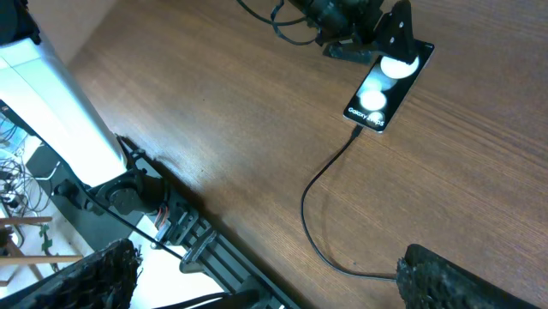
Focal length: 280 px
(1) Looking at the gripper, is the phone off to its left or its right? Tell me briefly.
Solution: Right!
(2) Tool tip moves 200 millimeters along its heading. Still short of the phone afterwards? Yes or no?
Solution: yes
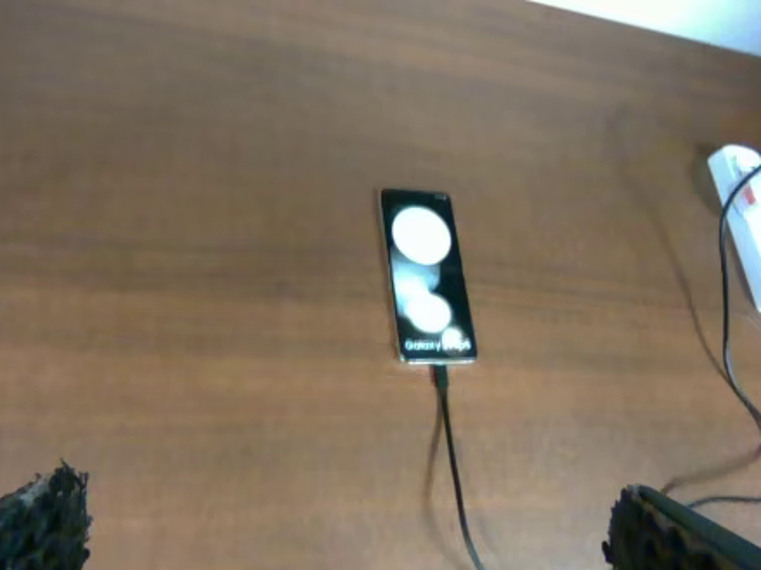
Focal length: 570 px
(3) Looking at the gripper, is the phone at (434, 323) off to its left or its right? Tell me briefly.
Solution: Right!
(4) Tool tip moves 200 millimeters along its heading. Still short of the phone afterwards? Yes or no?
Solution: yes
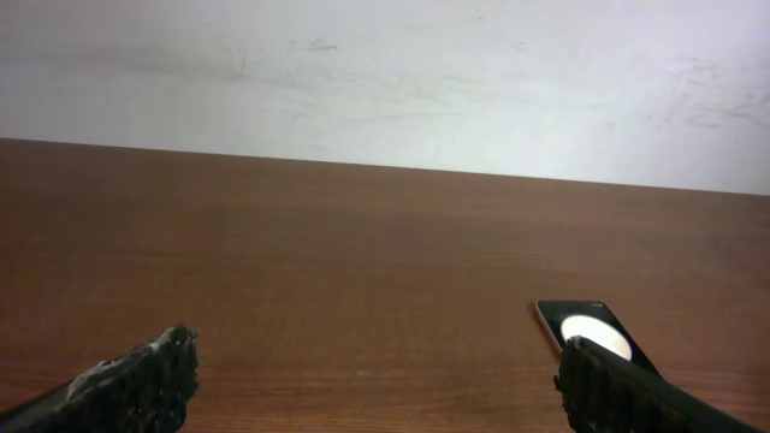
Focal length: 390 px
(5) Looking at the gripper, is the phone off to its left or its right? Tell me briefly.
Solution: Right!
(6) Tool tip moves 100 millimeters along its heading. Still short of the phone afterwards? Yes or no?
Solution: yes
